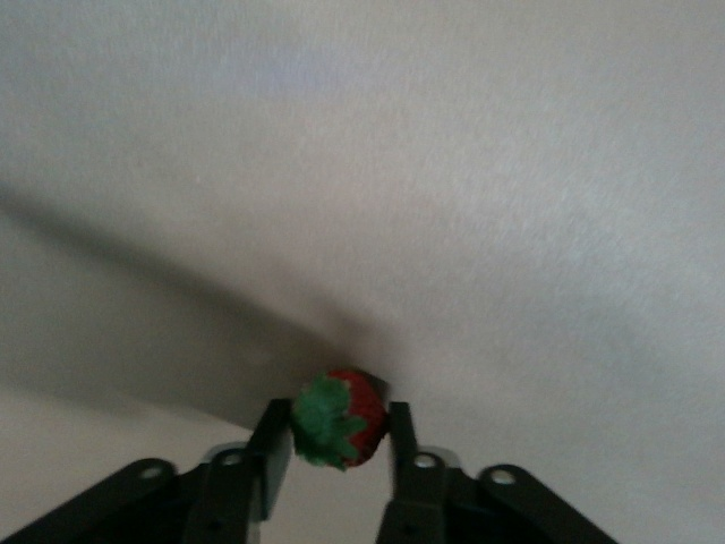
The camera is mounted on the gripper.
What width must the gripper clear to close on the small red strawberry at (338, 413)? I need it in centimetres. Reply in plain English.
The true width of the small red strawberry at (338, 413) is 3.1 centimetres.

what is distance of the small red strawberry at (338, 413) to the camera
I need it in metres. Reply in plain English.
The depth of the small red strawberry at (338, 413) is 0.139 metres.

